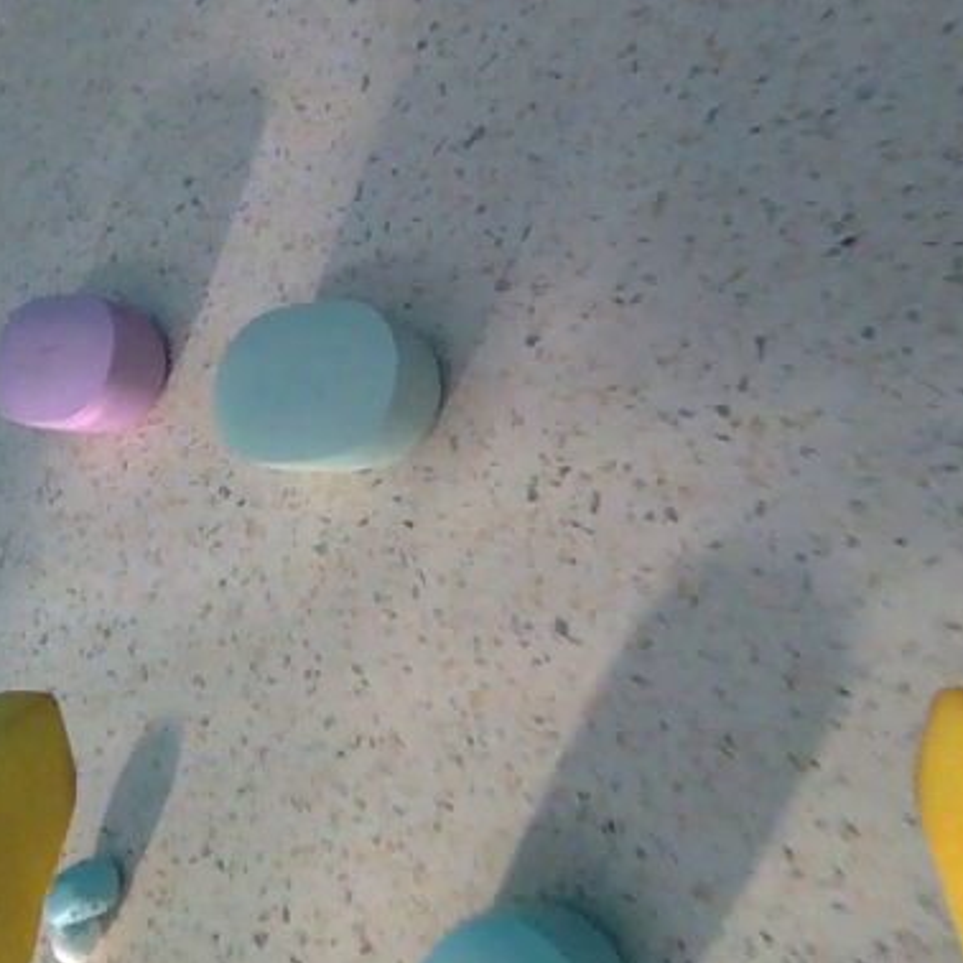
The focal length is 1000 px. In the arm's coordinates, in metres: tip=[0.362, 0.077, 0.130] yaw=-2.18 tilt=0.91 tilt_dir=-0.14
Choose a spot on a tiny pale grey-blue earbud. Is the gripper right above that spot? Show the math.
Tiny pale grey-blue earbud: pixel (80, 900)
Spot straight below the gripper: (803, 725)
Gap right in the picture ~ -0.188 m
Gap up in the picture ~ -0.043 m
Picture right, in the arm's axes = (cos(yaw), sin(yaw)) = (cos(-2.18), sin(-2.18)) = (-0.572, -0.820)
Picture up, in the arm's axes = (-sin(yaw), cos(yaw)) = (0.820, -0.572)
Move = gap right * picture right + gap up * picture up = -0.188 * (-0.572, -0.820) + (-0.043) * (0.820, -0.572) = (0.072, 0.179) m
Goal = tip + move = (0.362, 0.077) + (0.072, 0.179) = (0.434, 0.256) m
Length of the move = sqrt(0.072**2 + 0.179**2) = 0.193 m
Lined up (within 0.02 m)? 0.193 >= 0.02, so no
